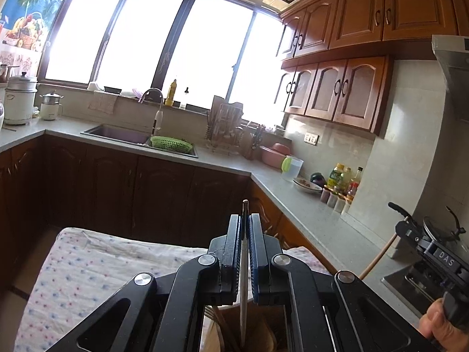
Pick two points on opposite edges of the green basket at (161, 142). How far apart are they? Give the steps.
Actual size ≈ 28.4 cm
Opposite edges: (150, 141), (193, 148)
Size in pixels = √((193 - 150)² + (148 - 141)²) = 44 px
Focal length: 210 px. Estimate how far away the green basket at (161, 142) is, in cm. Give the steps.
Distance from the camera = focal length × actual size / size in pixels = 210 × 28.4 / 44 = 135.5 cm
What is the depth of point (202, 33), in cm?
161.7
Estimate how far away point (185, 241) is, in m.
1.350
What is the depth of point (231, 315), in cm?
22.3
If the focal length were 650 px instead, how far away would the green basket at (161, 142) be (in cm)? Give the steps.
Distance from the camera = focal length × actual size / size in pixels = 650 × 28.4 / 44 = 419.5 cm
